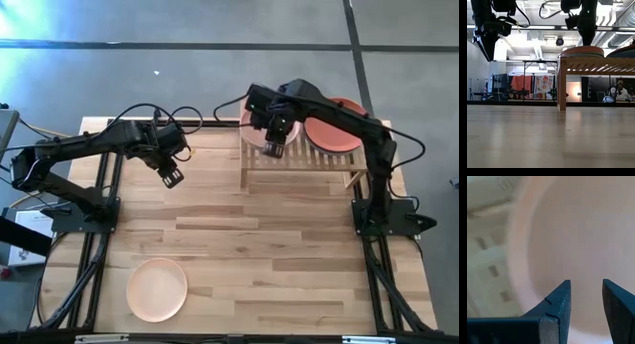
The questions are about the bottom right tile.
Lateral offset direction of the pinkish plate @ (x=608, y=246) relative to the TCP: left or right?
The pinkish plate @ (x=608, y=246)? right.
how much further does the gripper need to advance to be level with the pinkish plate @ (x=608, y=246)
Roughly 0.057 metres.
